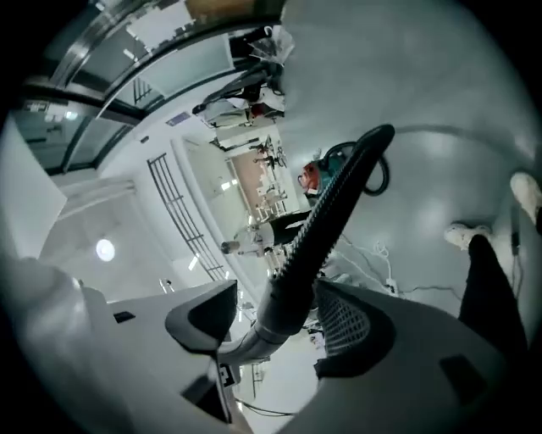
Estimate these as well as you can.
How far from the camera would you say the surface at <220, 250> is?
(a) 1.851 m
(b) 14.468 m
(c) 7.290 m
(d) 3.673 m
(d) 3.673 m
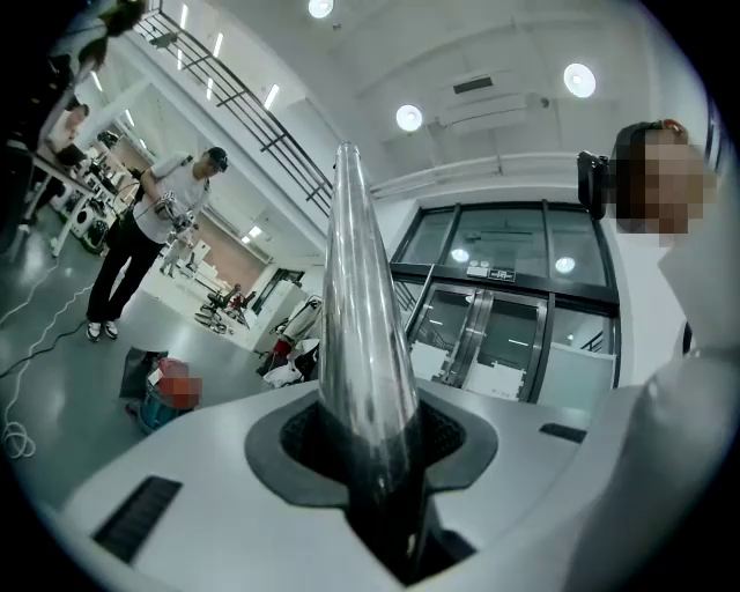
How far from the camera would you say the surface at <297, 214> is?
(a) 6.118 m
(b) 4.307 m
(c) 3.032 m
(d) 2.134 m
(c) 3.032 m
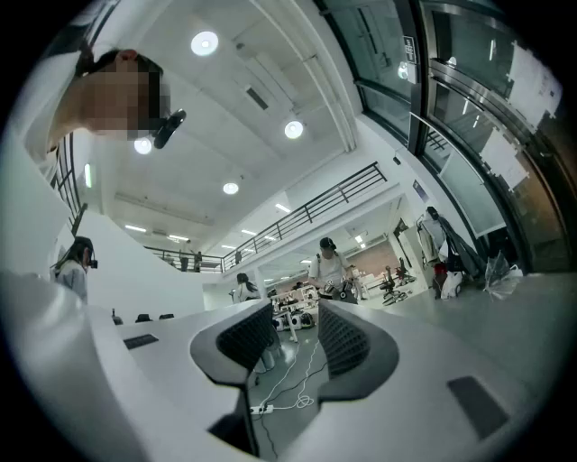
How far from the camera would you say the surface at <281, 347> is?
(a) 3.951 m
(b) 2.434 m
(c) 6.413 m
(b) 2.434 m
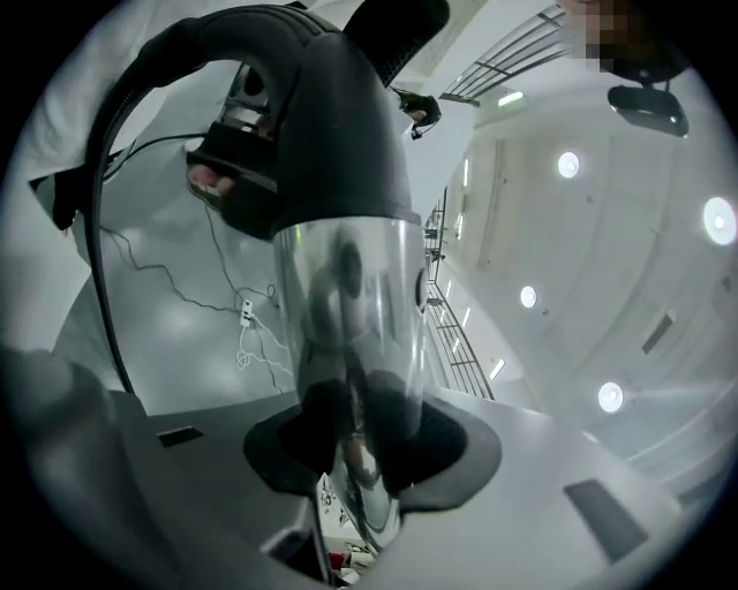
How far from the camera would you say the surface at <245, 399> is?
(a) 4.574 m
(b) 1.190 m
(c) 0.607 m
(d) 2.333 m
(b) 1.190 m
